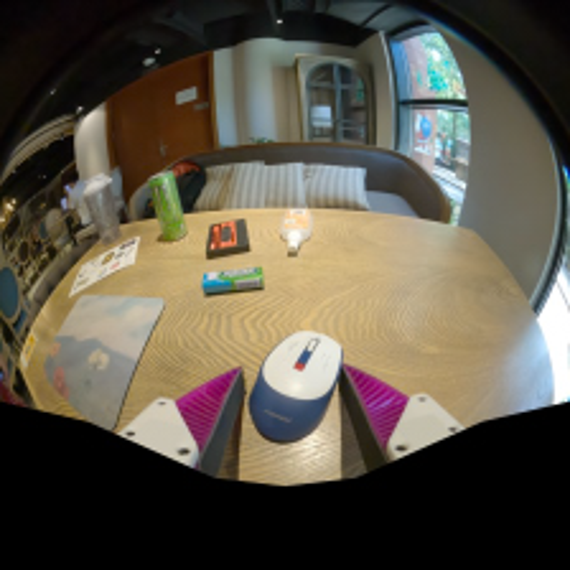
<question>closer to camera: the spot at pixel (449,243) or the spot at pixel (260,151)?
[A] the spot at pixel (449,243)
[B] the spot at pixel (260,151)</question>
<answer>A</answer>
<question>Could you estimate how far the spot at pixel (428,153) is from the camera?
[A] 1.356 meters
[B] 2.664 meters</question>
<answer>A</answer>
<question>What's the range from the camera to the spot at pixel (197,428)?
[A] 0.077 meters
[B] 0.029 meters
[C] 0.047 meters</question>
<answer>A</answer>
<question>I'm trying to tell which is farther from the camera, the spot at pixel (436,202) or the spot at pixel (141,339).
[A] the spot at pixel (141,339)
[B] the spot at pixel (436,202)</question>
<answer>B</answer>
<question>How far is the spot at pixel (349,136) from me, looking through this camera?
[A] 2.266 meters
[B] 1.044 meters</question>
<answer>A</answer>
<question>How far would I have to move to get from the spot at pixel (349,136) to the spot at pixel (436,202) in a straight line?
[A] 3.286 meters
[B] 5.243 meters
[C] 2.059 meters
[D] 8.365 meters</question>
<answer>C</answer>
